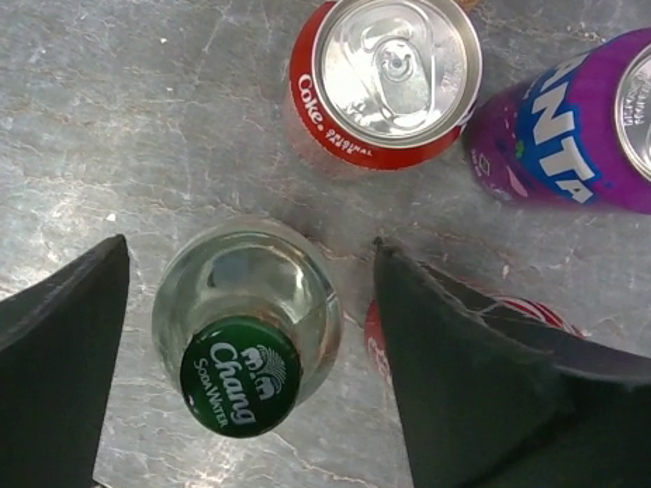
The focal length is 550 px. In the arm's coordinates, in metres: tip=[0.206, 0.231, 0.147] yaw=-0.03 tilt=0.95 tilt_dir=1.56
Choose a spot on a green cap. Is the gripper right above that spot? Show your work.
Green cap: at (239, 371)
Going straight down, the gripper lands at: (250, 256)
Error right in the image ≈ -0.001 m
Error up in the image ≈ -0.023 m
Image right, in the arm's axes = (cos(yaw), sin(yaw)) = (cos(-0.03), sin(-0.03)) = (1.000, -0.030)
Image up, in the arm's axes = (-sin(yaw), cos(yaw)) = (0.030, 1.000)
Move = error right * image right + error up * image up = -0.001 * (1.000, -0.030) + (-0.023) * (0.030, 1.000) = (-0.002, -0.023) m
Target = tip + move = (0.206, 0.231) + (-0.002, -0.023) = (0.204, 0.208) m
Length of the move = sqrt((-0.002)^2 + (-0.023)^2) = 0.023 m
Lined up (within 0.02 m)? 0.023 >= 0.02, so no
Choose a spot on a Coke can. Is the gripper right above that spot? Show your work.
Coke can: at (387, 55)
Going straight down, the gripper lands at: (250, 256)
Error right in the image ≈ 0.042 m
Error up in the image ≈ 0.061 m
Image right, in the arm's axes = (cos(yaw), sin(yaw)) = (cos(-0.03), sin(-0.03)) = (1.000, -0.030)
Image up, in the arm's axes = (-sin(yaw), cos(yaw)) = (0.030, 1.000)
Move = error right * image right + error up * image up = 0.042 * (1.000, -0.030) + 0.061 * (0.030, 1.000) = (0.044, 0.060) m
Target = tip + move = (0.206, 0.231) + (0.044, 0.060) = (0.250, 0.291) m
Length of the move = sqrt(0.044^2 + 0.060^2) = 0.074 m
Lined up (within 0.02 m)? 0.074 >= 0.02, so no
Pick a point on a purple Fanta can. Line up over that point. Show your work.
Purple Fanta can: at (605, 132)
Going straight down, the gripper lands at: (250, 256)
Error right in the image ≈ 0.115 m
Error up in the image ≈ 0.039 m
Image right, in the arm's axes = (cos(yaw), sin(yaw)) = (cos(-0.03), sin(-0.03)) = (1.000, -0.030)
Image up, in the arm's axes = (-sin(yaw), cos(yaw)) = (0.030, 1.000)
Move = error right * image right + error up * image up = 0.115 * (1.000, -0.030) + 0.039 * (0.030, 1.000) = (0.116, 0.036) m
Target = tip + move = (0.206, 0.231) + (0.116, 0.036) = (0.322, 0.267) m
Length of the move = sqrt(0.116^2 + 0.036^2) = 0.121 m
Already lined up (within 0.02 m)? 0.121 >= 0.02, so no
